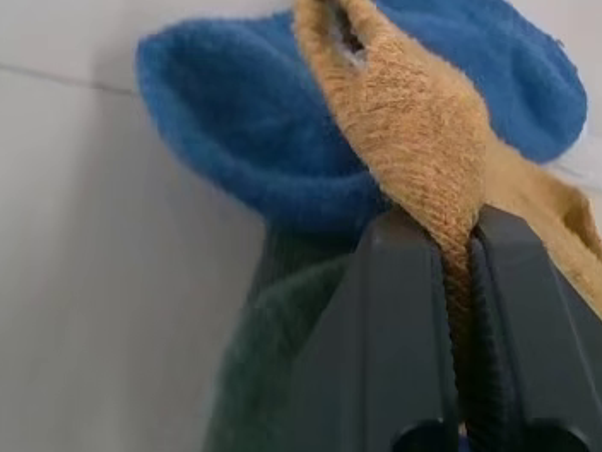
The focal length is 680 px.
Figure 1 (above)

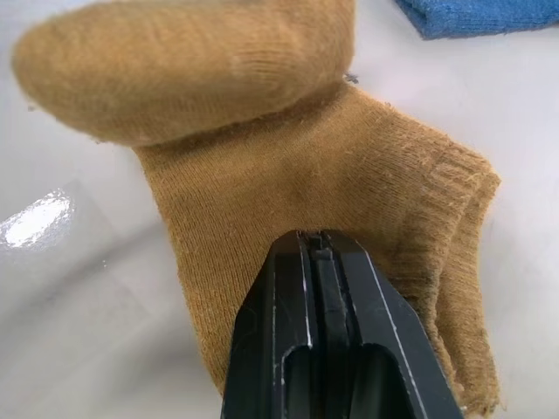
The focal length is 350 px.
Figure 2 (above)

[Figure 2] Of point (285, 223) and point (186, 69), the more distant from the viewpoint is point (285, 223).
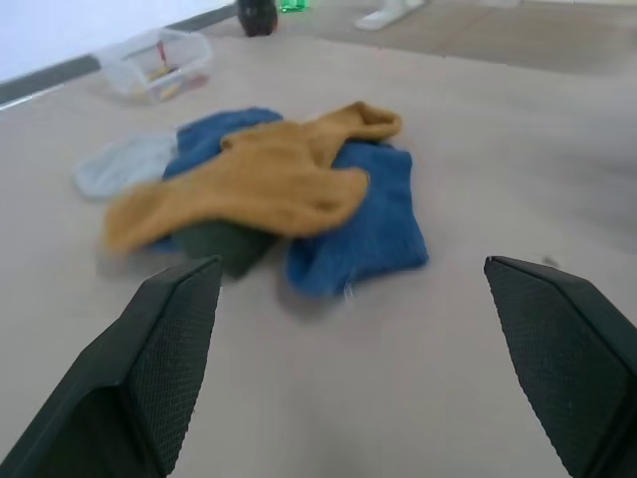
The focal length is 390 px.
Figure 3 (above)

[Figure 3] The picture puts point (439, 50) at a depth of 45.5 cm.
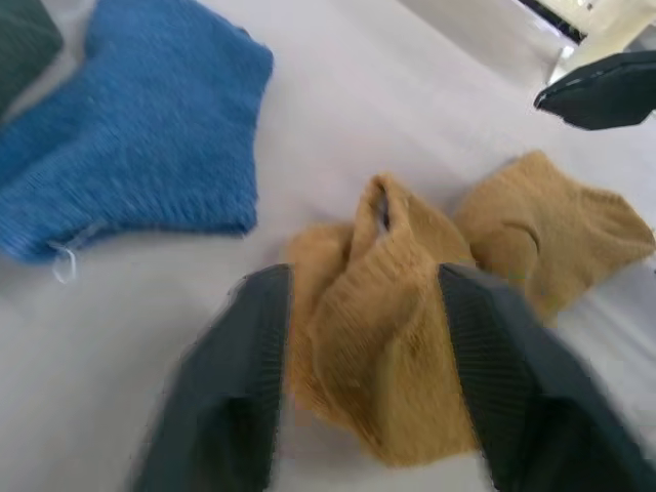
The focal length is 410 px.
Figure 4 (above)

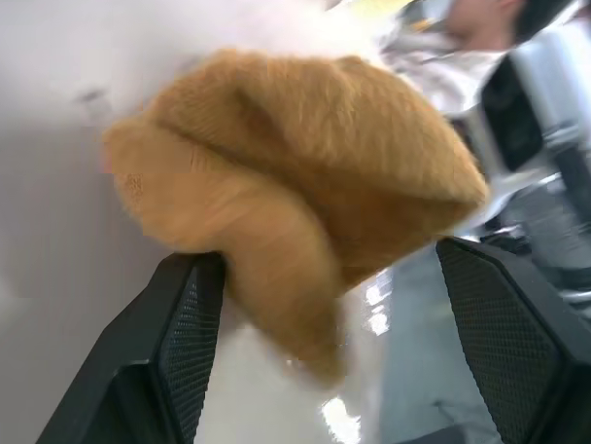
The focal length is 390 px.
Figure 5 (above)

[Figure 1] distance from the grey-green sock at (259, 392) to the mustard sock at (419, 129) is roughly 6.3 cm
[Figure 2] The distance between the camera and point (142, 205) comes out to 10.8 cm.
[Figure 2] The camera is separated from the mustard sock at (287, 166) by 10.2 cm.
